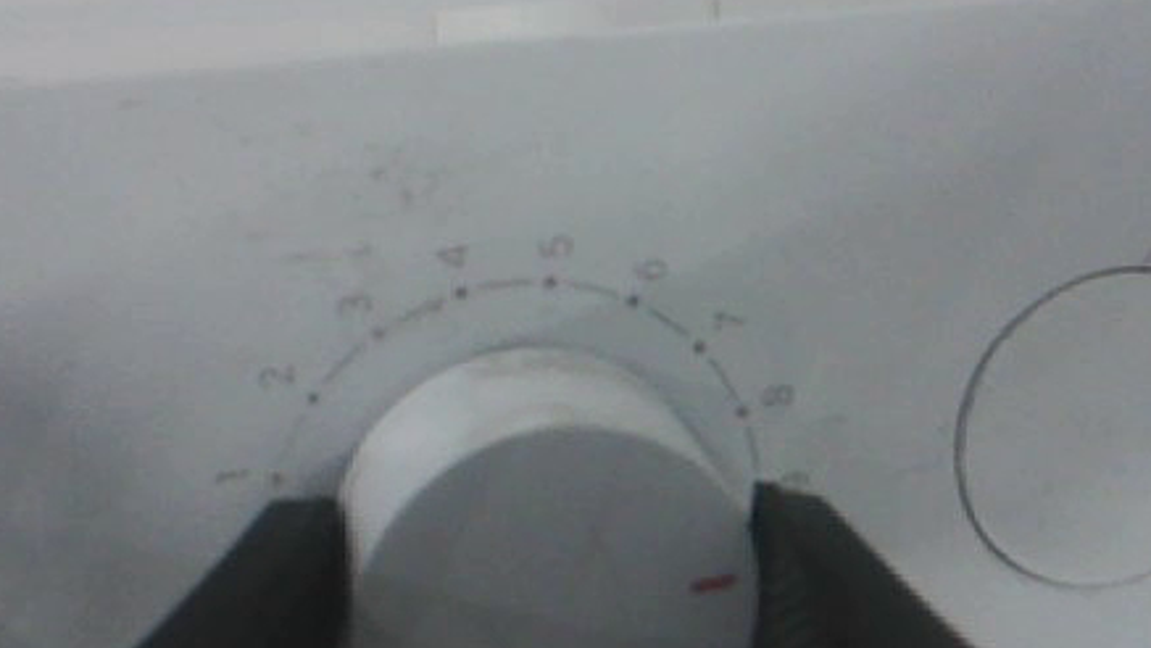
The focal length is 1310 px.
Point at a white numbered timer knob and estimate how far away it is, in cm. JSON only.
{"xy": [533, 572], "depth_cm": 10.9}
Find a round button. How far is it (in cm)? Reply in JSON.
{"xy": [1112, 428], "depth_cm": 13.6}
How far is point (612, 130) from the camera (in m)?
0.120
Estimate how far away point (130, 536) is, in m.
0.121
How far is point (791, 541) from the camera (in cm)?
10.9
